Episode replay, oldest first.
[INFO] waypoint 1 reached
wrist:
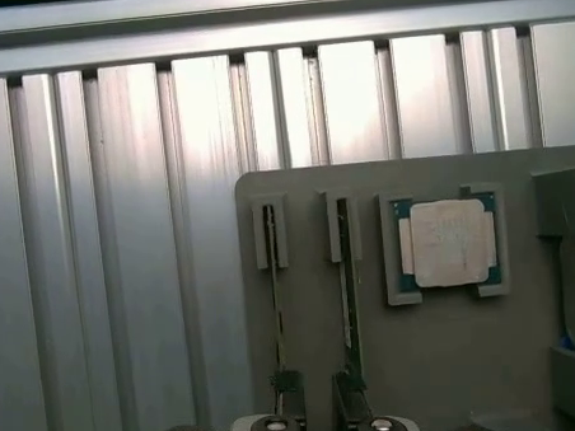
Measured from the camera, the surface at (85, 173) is 0.269 m away.
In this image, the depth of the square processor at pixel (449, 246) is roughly 0.253 m.
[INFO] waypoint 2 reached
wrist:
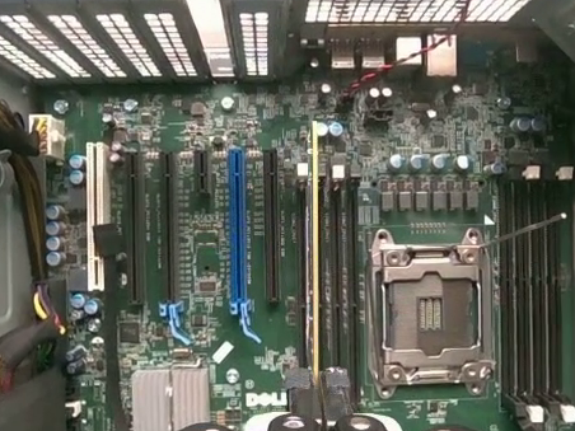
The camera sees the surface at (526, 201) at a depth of 0.312 m.
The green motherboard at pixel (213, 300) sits 0.305 m from the camera.
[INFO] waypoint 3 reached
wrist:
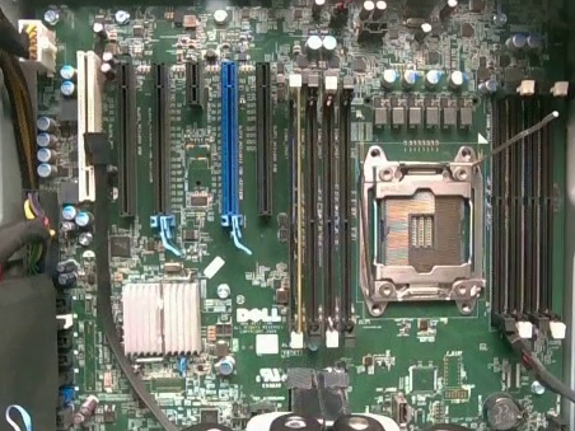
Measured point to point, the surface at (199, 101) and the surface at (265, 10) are 0.070 m apart.
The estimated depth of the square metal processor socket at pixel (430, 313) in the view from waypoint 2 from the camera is 0.307 m.
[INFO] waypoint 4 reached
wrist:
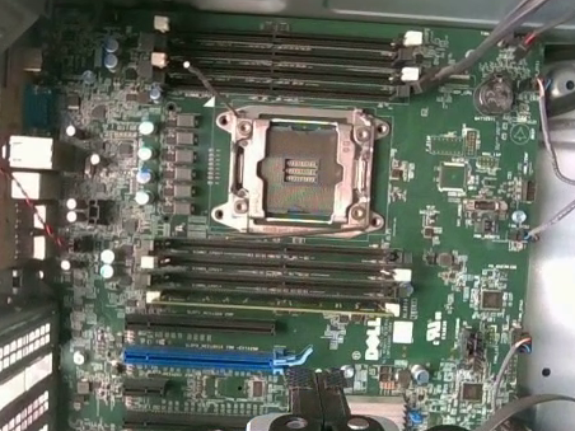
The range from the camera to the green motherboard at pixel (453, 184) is 0.309 m.
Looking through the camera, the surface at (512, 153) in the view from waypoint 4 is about 0.309 m away.
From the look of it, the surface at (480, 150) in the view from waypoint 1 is 0.276 m from the camera.
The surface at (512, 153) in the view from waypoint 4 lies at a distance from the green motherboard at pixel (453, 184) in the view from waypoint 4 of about 0.041 m.
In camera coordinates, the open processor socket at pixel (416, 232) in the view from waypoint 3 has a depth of 0.308 m.
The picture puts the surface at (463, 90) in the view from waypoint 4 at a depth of 0.308 m.
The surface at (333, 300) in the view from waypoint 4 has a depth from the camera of 0.307 m.
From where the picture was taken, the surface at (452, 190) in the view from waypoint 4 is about 0.309 m away.
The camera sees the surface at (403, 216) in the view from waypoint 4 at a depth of 0.309 m.
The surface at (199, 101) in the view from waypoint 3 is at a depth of 0.297 m.
